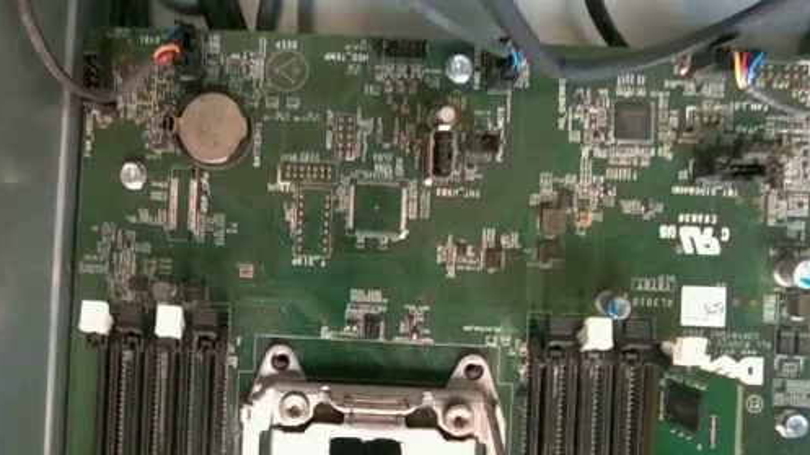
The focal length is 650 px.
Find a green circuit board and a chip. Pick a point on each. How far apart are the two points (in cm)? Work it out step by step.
Green circuit board: at (398, 212), depth ≈ 18.9 cm
Chip: at (633, 114), depth ≈ 18.8 cm
Difference across the image ≈ 7.5 cm
Depth difference = 18.9 - 18.8 = 0.1 cm
Distance = √(difference across the image² + depth difference²) = √(7.5² + 0.1²) = 7.5 cm
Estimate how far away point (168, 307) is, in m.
0.17
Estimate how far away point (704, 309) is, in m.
0.19
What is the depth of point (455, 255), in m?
0.19
